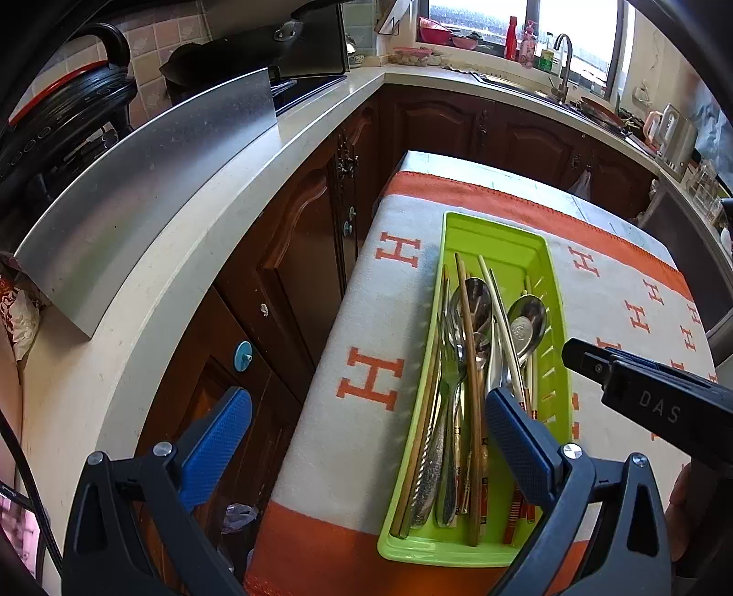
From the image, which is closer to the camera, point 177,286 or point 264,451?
point 177,286

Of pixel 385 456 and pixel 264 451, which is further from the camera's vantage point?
pixel 264 451

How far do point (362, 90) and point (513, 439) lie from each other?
2.083ft

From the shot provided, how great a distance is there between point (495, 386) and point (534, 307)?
8.5cm

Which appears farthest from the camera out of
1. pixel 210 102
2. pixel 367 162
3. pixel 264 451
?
pixel 367 162

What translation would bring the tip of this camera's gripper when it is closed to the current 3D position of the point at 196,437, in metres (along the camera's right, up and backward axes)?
(-0.054, -0.006, 0.059)

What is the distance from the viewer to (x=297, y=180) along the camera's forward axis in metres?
0.349

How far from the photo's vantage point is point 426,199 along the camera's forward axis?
359 mm

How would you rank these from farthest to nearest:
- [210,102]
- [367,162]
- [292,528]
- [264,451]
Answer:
[367,162]
[264,451]
[210,102]
[292,528]

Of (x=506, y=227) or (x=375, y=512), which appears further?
(x=506, y=227)

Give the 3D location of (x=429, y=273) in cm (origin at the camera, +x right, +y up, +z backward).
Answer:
(6.5, 3.8, -28.1)

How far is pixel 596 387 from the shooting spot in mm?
203

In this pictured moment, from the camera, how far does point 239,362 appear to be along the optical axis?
29.6 cm

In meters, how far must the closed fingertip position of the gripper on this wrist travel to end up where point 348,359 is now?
0.100

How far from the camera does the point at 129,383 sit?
0.123 meters

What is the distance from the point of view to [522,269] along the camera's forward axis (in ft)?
0.929

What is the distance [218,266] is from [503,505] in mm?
290

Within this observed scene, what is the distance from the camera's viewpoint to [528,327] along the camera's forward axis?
0.220 meters

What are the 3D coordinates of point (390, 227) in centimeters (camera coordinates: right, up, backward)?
(3.0, 9.9, -32.3)

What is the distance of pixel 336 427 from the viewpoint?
19.8 centimetres

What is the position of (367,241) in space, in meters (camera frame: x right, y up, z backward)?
(0.003, 0.078, -0.312)

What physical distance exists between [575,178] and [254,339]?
3.574 feet

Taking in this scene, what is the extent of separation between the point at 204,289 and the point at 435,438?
205 millimetres

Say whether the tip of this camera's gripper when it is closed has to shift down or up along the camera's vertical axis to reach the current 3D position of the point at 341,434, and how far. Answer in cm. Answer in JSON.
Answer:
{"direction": "down", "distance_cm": 5.7}

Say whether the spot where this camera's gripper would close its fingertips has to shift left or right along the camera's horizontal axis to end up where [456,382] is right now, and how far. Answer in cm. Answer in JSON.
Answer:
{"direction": "right", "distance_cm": 7.0}

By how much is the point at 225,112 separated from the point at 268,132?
89mm

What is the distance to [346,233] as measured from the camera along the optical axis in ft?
2.143
